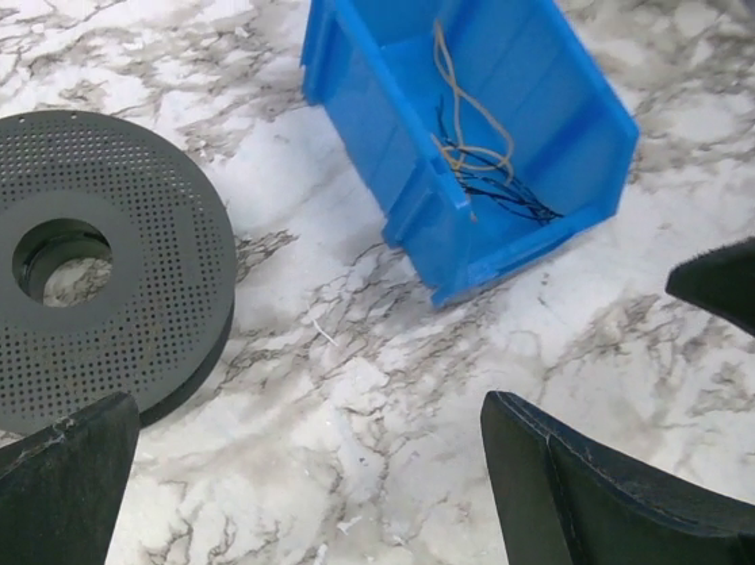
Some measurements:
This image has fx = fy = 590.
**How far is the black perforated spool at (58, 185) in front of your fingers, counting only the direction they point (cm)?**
about 21cm

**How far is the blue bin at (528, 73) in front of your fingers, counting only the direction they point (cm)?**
about 34cm

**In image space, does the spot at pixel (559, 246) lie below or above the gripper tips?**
above

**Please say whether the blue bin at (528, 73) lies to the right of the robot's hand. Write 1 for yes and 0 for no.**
1

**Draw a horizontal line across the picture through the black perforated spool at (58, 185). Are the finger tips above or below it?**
below

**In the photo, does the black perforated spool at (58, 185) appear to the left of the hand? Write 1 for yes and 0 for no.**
1

